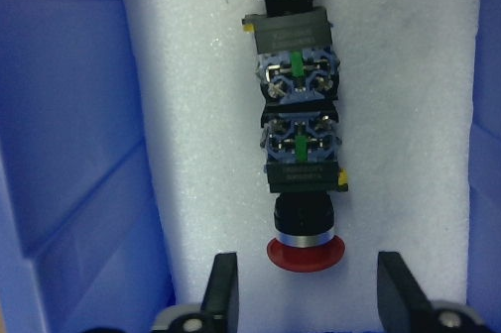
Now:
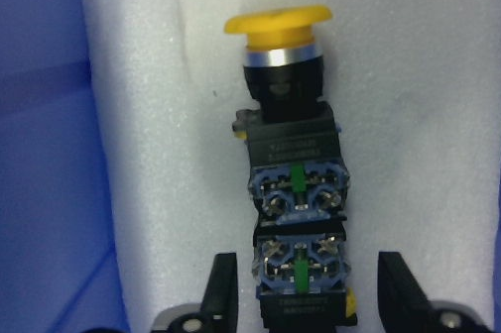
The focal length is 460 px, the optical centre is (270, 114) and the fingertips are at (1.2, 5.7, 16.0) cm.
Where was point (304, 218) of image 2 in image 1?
[302, 98]
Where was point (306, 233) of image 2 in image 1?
[304, 111]
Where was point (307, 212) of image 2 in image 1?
[304, 93]
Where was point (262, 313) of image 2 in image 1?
[269, 181]
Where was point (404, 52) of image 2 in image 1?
out of view
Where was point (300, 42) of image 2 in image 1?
out of view
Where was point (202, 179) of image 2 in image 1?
[218, 77]
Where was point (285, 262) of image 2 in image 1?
[287, 137]
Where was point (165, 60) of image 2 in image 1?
out of view
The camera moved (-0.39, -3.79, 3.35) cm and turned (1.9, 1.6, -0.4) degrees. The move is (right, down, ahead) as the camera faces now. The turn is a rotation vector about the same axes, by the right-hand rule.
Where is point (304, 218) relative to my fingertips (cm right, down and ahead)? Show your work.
Match in image 1: (302, 98)
Lens distortion: small
With the camera's turn undone = (302, 98) rotated by (-1.9, -1.6, 0.4) degrees = (289, 113)
Disparity in y = 113 − 218 = -105 px
Pixels from centre = 113 − 114 = -1 px
Depth = (focal length × move down − pixels from centre × move ahead) ÷ disparity = (460 × (-3.79) − (-1) × 3.35) ÷ (-105) = (-1743.4 − (-3.35)) ÷ (-105) = -1740.05 ÷ (-105) = 16.6 cm
Right of the camera = (x − centre x) × depth ÷ focal length = (304 − 270) × 16.6 ÷ 460 = 1.2 cm
Down from the camera = (y − centre y) × depth ÷ focal length = (218 − 114) × 16.6 ÷ 460 = 3.8 cm
From the fingertips = (right, down, depth) − fingertips = (1.2, 3.8, 16.6) − (1.2, 5.7, 16.0) = (0.0, -1.9, 0.6) cm
Between the fingers? no
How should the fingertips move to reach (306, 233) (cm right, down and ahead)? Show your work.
Match in image 1: (304, 111)
Lens distortion: small
With the camera's turn undone = (304, 111) rotated by (-1.9, -1.6, 0.4) degrees = (291, 126)
Disparity in y = 126 − 233 = -107 px
Pixels from centre = 126 − 114 = 12 px
Depth = (focal length × move down − pixels from centre × move ahead) ÷ disparity = (460 × (-3.79) − 12 × 3.35) ÷ (-107) = (-1743.4 − 40.2) ÷ (-107) = -1783.6 ÷ (-107) = 16.7 cm
Right of the camera = (x − centre x) × depth ÷ focal length = (306 − 270) × 16.7 ÷ 460 = 1.3 cm
Down from the camera = (y − centre y) × depth ÷ focal length = (233 − 114) × 16.7 ÷ 460 = 4.3 cm
From the fingertips = (right, down, depth) − fingertips = (1.3, 4.3, 16.7) − (1.2, 5.7, 16.0) = (0.1, -1.4, 0.7) cm
Between the fingers? maybe
